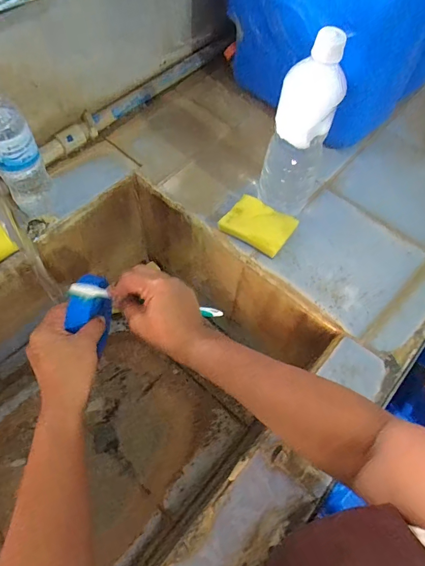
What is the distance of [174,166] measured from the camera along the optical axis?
658 millimetres

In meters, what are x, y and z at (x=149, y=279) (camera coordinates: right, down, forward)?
(-0.069, -0.004, 0.416)

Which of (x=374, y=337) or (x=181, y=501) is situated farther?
(x=181, y=501)

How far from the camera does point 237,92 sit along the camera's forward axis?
743mm

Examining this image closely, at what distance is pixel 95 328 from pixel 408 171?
62.1cm

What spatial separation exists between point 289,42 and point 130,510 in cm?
80.7

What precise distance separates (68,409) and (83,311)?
119mm

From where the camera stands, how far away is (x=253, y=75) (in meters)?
0.685

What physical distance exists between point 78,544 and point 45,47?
0.609 meters

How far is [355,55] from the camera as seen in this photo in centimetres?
54.7

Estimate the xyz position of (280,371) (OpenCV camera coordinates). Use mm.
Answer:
(68, 87, 378)

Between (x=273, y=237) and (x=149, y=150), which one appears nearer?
(x=273, y=237)

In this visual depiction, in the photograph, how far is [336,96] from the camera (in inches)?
17.45

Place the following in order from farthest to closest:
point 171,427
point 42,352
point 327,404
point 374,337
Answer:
point 171,427
point 374,337
point 42,352
point 327,404

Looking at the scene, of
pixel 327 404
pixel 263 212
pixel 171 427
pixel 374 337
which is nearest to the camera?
pixel 327 404

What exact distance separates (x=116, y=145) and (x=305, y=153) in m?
0.347

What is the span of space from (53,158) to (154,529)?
2.101 ft

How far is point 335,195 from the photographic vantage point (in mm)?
628

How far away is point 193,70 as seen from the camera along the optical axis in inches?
30.01

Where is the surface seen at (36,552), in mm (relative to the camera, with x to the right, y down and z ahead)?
(-125, 192, 272)

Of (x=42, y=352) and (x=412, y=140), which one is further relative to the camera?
(x=412, y=140)

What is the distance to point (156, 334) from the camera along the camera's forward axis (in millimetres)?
405

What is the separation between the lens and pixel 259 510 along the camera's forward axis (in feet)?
1.365
